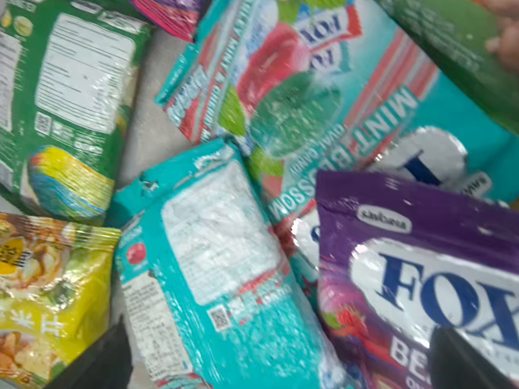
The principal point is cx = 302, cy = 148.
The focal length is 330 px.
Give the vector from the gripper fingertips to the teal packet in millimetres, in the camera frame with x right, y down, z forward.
(-30, 11, 82)
